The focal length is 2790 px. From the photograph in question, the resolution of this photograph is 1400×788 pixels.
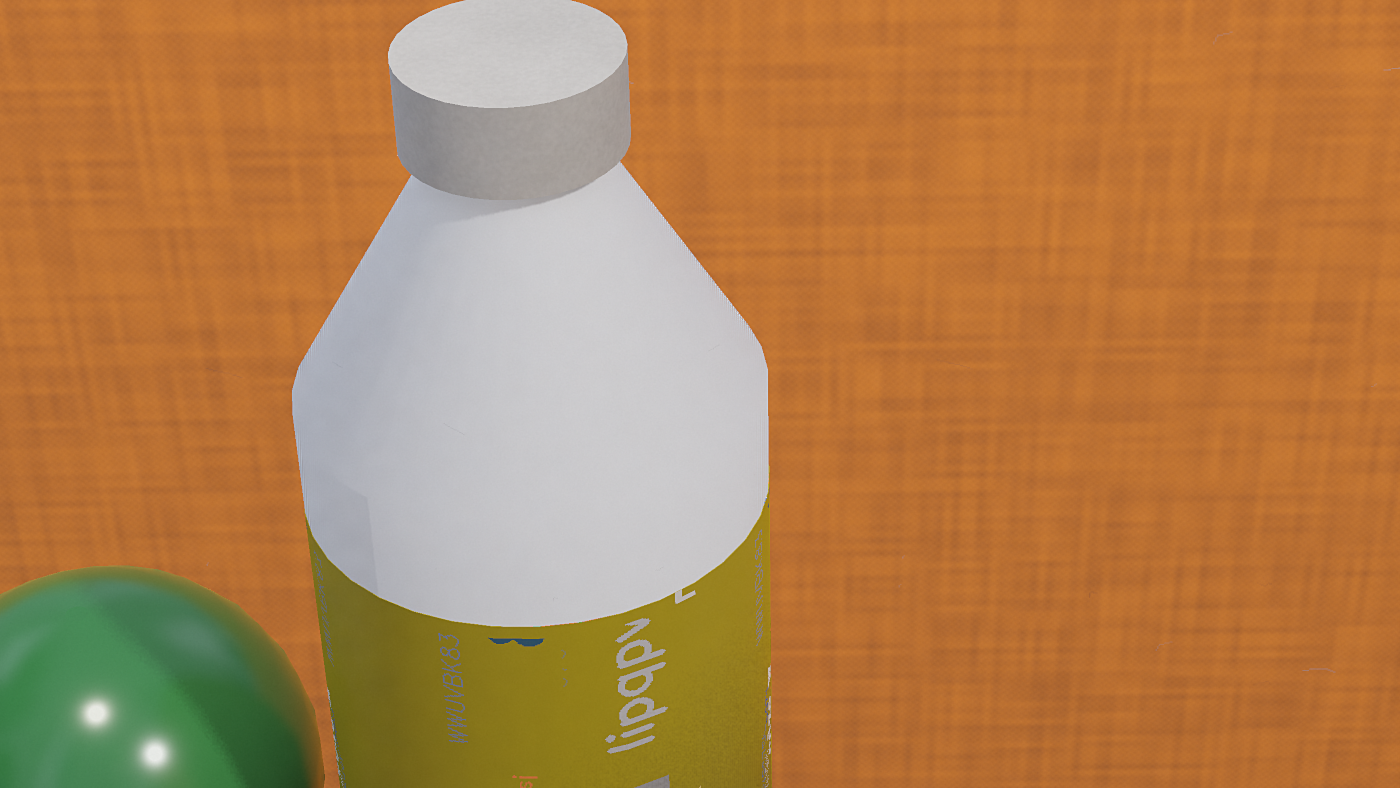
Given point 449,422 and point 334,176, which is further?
point 334,176

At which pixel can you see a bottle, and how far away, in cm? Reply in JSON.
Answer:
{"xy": [535, 444], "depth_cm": 35.2}

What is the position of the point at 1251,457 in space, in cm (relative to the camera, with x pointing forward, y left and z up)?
(77.7, -15.3, -1.8)

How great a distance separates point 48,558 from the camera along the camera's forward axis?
31.59 inches

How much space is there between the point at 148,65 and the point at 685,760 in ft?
1.239

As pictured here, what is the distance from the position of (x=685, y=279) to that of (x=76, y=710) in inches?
4.52

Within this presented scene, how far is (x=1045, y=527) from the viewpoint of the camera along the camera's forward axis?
79.2 centimetres

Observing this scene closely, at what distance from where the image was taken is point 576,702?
37.0cm

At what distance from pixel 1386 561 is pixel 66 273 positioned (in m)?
0.377

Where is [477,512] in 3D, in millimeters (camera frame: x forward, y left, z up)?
(353, 28, -15)

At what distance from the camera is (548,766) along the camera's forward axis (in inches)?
14.81

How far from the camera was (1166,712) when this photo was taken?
0.832 meters

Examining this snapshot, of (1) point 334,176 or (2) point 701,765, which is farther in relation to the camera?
(1) point 334,176

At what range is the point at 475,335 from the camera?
351mm

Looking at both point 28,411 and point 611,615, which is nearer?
point 611,615

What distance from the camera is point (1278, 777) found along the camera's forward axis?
33.33 inches

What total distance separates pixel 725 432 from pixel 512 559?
1.29 inches

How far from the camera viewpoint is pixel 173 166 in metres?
0.727
